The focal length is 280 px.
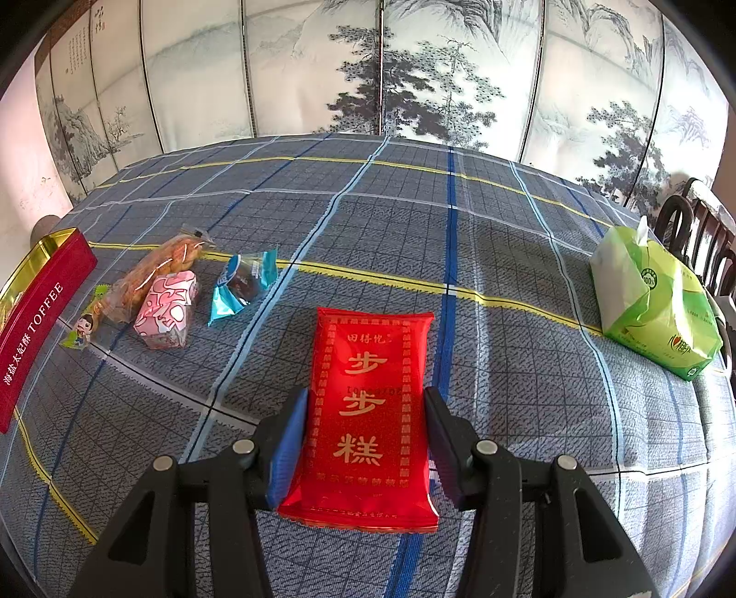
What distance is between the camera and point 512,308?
0.534ft

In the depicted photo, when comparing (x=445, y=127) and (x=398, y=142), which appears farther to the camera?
(x=445, y=127)

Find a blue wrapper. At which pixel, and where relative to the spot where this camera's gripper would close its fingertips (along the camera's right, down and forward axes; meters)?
(242, 285), offset (-0.069, -0.055, 0.019)

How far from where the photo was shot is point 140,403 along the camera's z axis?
11.7 centimetres

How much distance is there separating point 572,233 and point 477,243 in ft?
0.472

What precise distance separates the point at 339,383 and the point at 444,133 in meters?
0.923

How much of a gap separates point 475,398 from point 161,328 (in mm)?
168

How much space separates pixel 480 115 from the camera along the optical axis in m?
0.666

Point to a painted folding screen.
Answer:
(414, 69)

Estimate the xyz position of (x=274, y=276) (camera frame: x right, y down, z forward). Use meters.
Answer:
(-0.046, -0.022, 0.143)

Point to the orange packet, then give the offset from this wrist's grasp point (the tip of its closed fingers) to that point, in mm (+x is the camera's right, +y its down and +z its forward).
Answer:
(161,272), offset (-143, -69, 33)

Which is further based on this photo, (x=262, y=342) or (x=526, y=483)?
(x=262, y=342)

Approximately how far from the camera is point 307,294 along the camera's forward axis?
16.9 cm

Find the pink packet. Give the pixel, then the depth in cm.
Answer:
(168,311), 13.1 cm

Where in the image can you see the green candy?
(83, 329)

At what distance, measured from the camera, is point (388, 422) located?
10.4cm

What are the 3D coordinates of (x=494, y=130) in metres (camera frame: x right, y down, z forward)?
(0.432, -0.611, 0.698)

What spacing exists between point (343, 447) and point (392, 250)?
141 mm

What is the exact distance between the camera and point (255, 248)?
200 millimetres

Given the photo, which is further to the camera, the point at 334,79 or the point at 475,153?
the point at 334,79

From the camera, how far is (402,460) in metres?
0.095

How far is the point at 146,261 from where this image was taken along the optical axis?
6.61 inches

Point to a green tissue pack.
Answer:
(658, 299)
